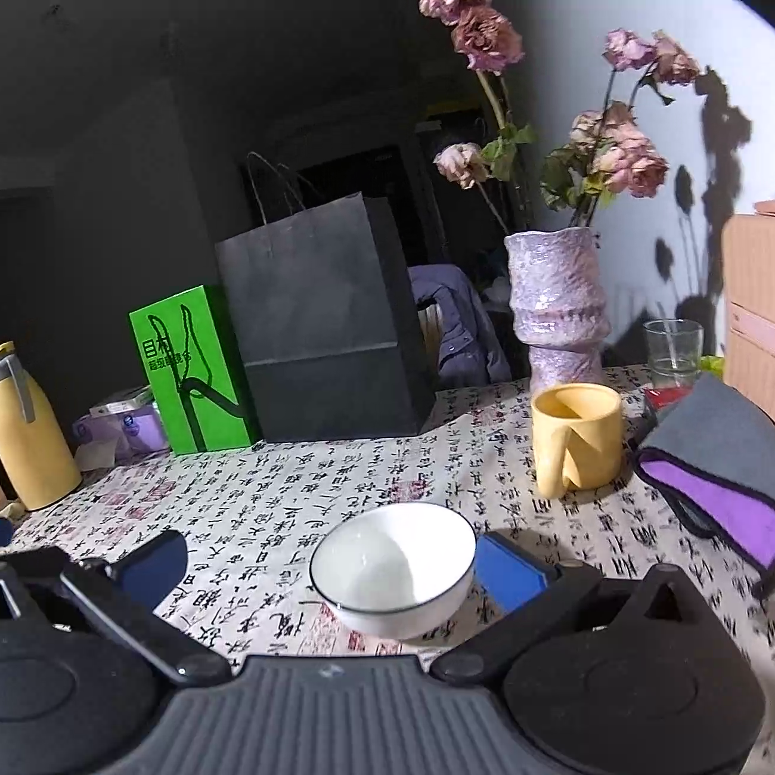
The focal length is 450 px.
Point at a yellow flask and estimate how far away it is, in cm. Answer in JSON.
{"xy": [25, 430], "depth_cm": 66.3}
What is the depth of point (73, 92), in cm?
196.7
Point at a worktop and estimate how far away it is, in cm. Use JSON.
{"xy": [272, 495], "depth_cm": 54.4}
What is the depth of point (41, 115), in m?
2.049
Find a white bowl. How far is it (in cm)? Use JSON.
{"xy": [394, 567], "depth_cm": 34.4}
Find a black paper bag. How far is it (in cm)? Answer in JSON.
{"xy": [326, 322], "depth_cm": 58.5}
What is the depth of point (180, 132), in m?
2.387
